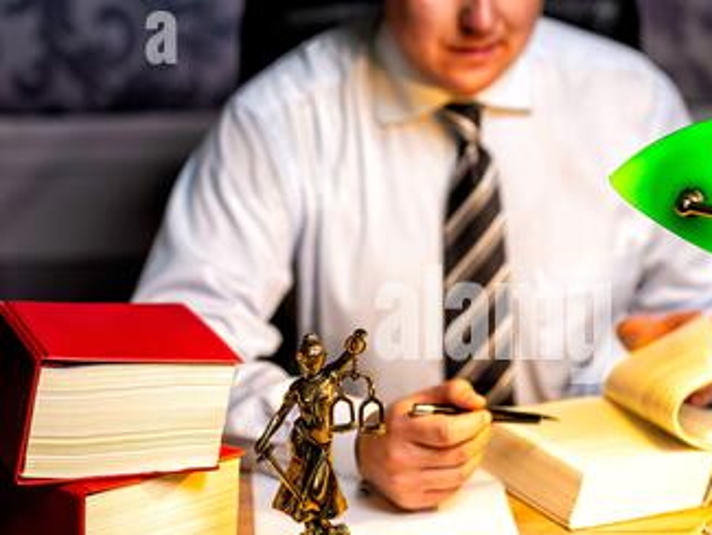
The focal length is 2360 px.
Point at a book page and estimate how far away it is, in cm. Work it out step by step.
Position in the image: (395, 525)
Endpoints: (255, 520), (515, 525)
Size in the image = sqrt((515 - 255)**2 + (525 - 520)**2) = 260 px
Real size ~ 20.3 cm
Distance from the camera = focal length * real size / size in the image = 2360 * 20.3 / 260 = 184.3 cm
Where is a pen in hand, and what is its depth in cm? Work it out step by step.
Position in the image: (494, 411)
Endpoints: (412, 408), (557, 419)
Size in the image = sqrt((557 - 412)**2 + (419 - 408)**2) = 145 px
Real size ~ 11.9 cm
Distance from the camera = focal length * real size / size in the image = 2360 * 11.9 / 145 = 193.7 cm
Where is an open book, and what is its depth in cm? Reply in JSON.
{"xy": [629, 437], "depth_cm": 191.8}
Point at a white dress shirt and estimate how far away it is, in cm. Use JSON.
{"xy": [382, 218], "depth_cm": 250.5}
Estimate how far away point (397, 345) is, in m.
2.526
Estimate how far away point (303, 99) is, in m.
2.497
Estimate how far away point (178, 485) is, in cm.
171.0
